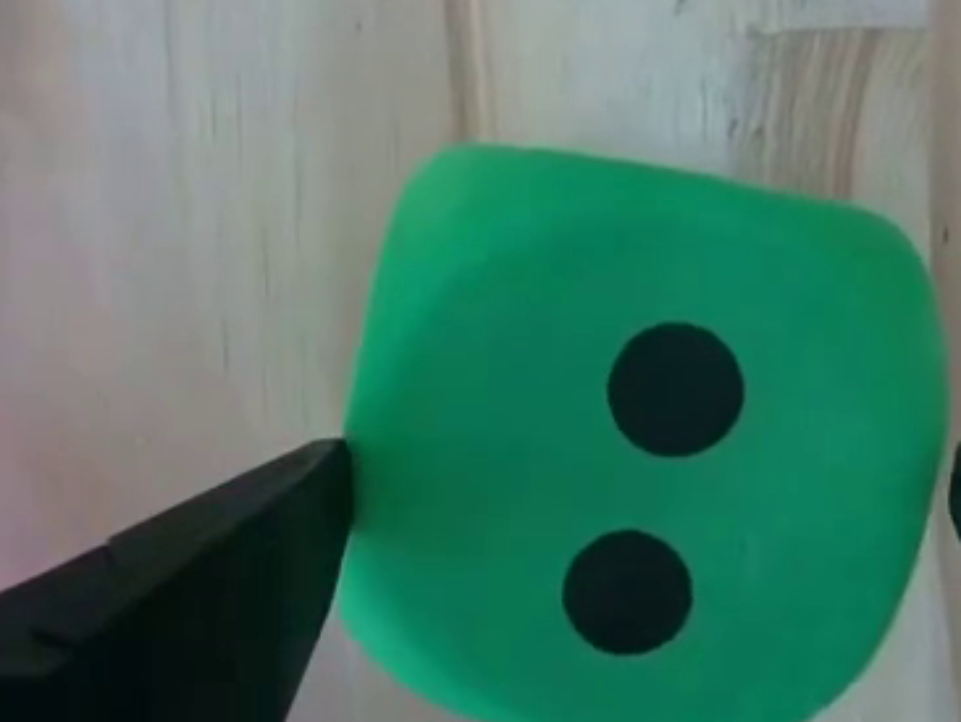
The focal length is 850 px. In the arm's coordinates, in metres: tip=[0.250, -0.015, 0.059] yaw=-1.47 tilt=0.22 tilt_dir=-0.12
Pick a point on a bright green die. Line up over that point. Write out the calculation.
Bright green die: at (639, 460)
Spot straight below the gripper: (657, 471)
Offset right in the picture ≈ -0.003 m
Offset up in the picture ≈ 0.002 m
Picture right, in the arm's axes = (cos(yaw), sin(yaw)) = (cos(-1.47), sin(-1.47)) = (0.101, -0.995)
Picture up, in the arm's axes = (-sin(yaw), cos(yaw)) = (0.995, 0.101)
Move = offset right × picture right + offset up × picture up = -0.003 × (0.101, -0.995) + 0.002 × (0.995, 0.101) = (0.002, 0.003) m
Target = tip + move = (0.250, -0.015) + (0.002, 0.003) = (0.252, -0.012) m
Distance to move = √(0.002² + 0.003²) = 0.004 m
Lined up before the move (within 0.02 m)? 0.004 < 0.02, so yes
